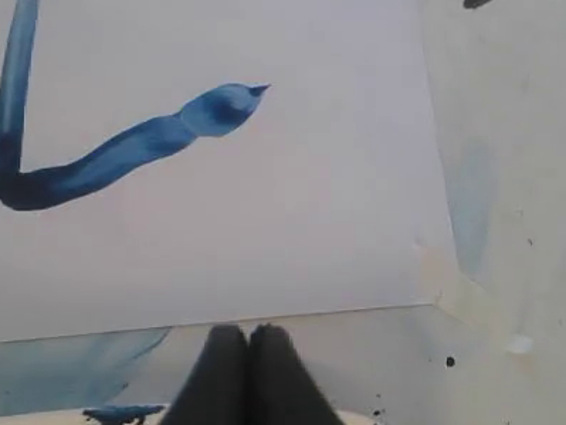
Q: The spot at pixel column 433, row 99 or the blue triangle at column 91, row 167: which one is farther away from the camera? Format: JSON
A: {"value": "spot at pixel column 433, row 99"}
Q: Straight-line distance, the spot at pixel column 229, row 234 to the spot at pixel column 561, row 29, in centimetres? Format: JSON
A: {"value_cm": 22.2}
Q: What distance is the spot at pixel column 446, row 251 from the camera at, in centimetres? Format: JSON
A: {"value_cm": 33.5}
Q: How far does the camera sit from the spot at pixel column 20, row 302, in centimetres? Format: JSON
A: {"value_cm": 26.9}
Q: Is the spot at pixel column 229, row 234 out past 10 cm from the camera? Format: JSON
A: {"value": true}
